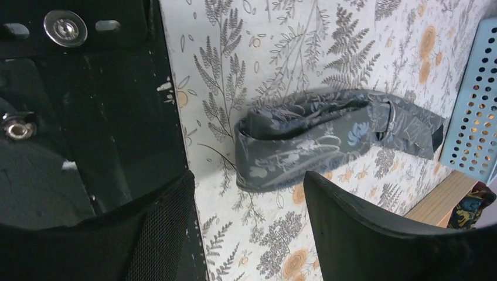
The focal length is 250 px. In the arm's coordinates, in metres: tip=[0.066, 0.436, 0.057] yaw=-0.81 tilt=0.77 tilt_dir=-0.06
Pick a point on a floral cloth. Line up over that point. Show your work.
Floral cloth: at (311, 134)
Where the gripper would land: (213, 149)
Error right in the picture ≈ 0.053 m
Error up in the picture ≈ 0.013 m
Picture right, in the arm's axes = (cos(yaw), sin(yaw)) = (cos(-0.81), sin(-0.81)) = (0.689, -0.724)
Picture up, in the arm's axes = (-sin(yaw), cos(yaw)) = (0.724, 0.689)
Move = error right · picture right + error up · picture up = 0.053 · (0.689, -0.724) + 0.013 · (0.724, 0.689) = (0.046, -0.029) m
Target = tip + move = (0.066, 0.436) + (0.046, -0.029) = (0.112, 0.407) m
Distance to move = √(0.046² + (-0.029)²) = 0.054 m
Lined up before the move (within 0.02 m)? 0.054 ≥ 0.02, so no
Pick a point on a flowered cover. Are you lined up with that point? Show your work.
Flowered cover: at (259, 51)
Where the gripper would land: (213, 149)
Error right in the picture ≈ 0.042 m
Error up in the picture ≈ 0.067 m
Picture right, in the arm's axes = (cos(yaw), sin(yaw)) = (cos(-0.81), sin(-0.81)) = (0.689, -0.724)
Picture up, in the arm's axes = (-sin(yaw), cos(yaw)) = (0.724, 0.689)
Move = error right · picture right + error up · picture up = 0.042 · (0.689, -0.724) + 0.067 · (0.724, 0.689) = (0.077, 0.016) m
Target = tip + move = (0.066, 0.436) + (0.077, 0.016) = (0.143, 0.452) m
Distance to move = √(0.077² + 0.016²) = 0.079 m
Lined up (within 0.02 m)? 0.079 ≥ 0.02, so no
